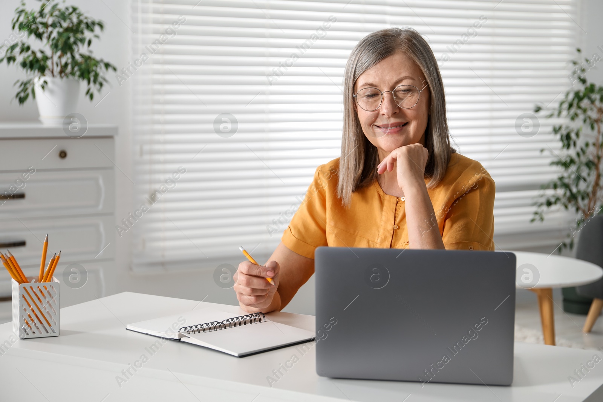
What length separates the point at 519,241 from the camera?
448cm

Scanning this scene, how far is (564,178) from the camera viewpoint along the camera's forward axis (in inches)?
173

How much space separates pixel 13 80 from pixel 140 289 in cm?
134

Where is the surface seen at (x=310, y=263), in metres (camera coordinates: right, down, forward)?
(0.03, 0.19, 1.75)

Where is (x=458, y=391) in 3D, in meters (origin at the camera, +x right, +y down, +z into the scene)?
(0.26, 0.31, 0.96)

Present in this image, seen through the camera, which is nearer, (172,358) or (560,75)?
(172,358)

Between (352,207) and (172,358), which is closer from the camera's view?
(172,358)

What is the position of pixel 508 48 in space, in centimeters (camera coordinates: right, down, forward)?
(154, -114, 435)

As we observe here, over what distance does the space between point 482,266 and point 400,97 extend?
76 cm

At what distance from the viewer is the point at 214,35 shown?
3412 millimetres

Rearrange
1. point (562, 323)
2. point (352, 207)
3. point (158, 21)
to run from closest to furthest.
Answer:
point (352, 207) < point (158, 21) < point (562, 323)

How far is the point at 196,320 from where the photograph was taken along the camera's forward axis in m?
1.33

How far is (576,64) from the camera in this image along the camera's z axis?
4484 millimetres

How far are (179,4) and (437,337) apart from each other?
289cm

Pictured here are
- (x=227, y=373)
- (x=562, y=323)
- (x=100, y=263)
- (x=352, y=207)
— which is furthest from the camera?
(x=562, y=323)

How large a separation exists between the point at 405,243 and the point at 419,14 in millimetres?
2821

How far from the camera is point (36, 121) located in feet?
10.0

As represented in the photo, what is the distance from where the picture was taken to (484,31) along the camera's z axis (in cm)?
425

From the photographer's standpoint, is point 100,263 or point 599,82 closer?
point 100,263

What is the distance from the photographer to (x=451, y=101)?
418 cm

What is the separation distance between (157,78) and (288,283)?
2.07 metres

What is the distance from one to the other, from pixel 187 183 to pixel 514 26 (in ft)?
8.82

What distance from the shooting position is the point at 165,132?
3381mm
